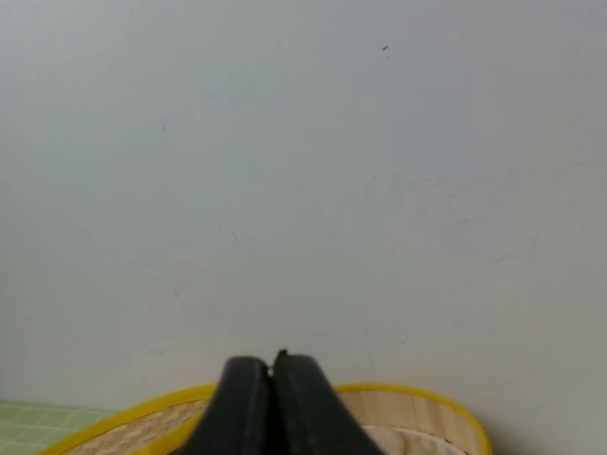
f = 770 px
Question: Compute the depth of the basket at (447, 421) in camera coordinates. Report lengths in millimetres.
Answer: approximately 726 millimetres

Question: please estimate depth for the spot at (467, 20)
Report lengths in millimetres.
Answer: approximately 639 millimetres

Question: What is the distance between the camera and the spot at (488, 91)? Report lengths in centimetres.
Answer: approximately 65.0 centimetres

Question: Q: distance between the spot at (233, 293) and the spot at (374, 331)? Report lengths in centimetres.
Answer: approximately 16.6 centimetres

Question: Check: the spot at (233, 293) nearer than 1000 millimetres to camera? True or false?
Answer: true

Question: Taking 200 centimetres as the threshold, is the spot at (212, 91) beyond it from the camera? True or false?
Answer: false

